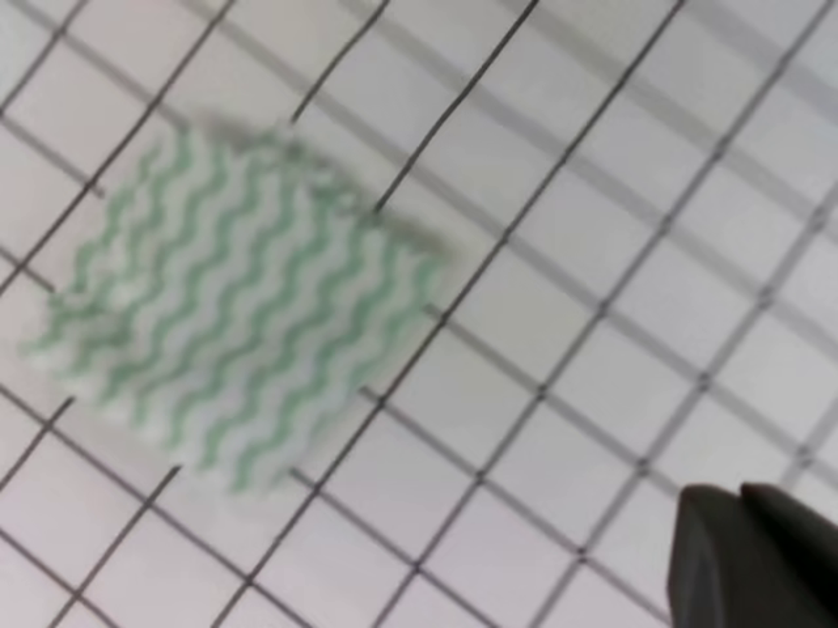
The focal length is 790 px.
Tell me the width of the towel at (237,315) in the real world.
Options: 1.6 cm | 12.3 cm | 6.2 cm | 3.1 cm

12.3 cm

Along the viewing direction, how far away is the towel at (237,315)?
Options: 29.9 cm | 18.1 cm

29.9 cm

